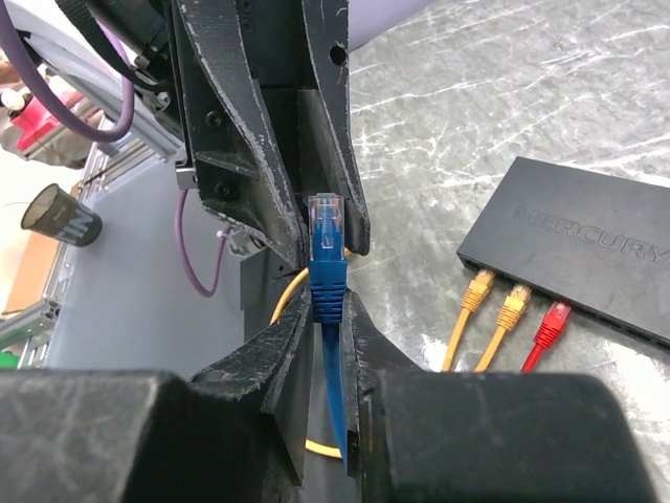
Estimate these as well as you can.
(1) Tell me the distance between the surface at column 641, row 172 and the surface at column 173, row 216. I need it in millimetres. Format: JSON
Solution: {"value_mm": 577}
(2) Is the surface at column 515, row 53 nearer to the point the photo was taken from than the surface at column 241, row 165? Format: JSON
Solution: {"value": false}
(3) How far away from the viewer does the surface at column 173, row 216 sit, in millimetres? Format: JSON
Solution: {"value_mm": 623}
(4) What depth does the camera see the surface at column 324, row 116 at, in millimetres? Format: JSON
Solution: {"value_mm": 155}
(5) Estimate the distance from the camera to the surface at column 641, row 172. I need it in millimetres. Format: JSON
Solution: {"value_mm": 310}
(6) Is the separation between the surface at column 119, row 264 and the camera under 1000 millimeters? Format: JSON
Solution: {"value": true}
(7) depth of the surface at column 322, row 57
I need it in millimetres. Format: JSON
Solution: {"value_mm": 160}
